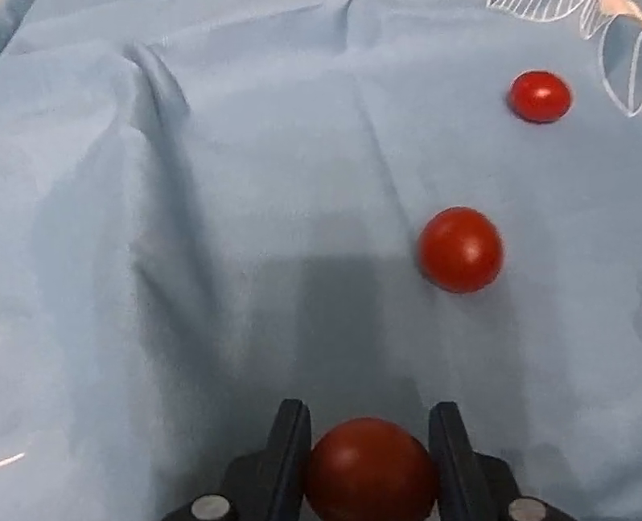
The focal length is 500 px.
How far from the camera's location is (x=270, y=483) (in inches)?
3.29

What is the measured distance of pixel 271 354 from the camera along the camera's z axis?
15.4 cm

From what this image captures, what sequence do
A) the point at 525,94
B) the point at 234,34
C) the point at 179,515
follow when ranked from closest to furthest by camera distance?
the point at 179,515
the point at 525,94
the point at 234,34

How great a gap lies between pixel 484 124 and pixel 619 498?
0.547ft

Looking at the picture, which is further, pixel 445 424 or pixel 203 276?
pixel 203 276

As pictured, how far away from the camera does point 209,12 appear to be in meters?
0.23

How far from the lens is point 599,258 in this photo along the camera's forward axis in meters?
0.17

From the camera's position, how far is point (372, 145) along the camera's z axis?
207mm

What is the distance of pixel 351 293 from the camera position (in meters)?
0.17

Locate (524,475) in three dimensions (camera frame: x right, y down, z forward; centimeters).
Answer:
(5.9, 6.3, 12.6)

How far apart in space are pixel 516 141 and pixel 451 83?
47mm

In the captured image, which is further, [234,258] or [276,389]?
[234,258]

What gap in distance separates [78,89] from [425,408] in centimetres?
20.2

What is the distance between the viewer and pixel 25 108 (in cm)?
20.9

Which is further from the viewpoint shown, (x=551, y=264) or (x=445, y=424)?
(x=551, y=264)

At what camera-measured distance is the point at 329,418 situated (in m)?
0.14

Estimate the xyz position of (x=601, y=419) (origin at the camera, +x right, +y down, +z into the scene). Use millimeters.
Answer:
(89, 50, 133)

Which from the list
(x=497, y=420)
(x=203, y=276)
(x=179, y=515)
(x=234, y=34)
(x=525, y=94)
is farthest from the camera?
(x=234, y=34)

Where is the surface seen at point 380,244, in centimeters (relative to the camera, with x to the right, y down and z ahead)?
(2.2, -0.6, 17.8)

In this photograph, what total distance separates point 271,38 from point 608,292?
0.19 m

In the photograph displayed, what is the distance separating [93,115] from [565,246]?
0.660 feet

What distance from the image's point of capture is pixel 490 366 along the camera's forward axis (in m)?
0.15

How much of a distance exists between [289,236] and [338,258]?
0.80 inches
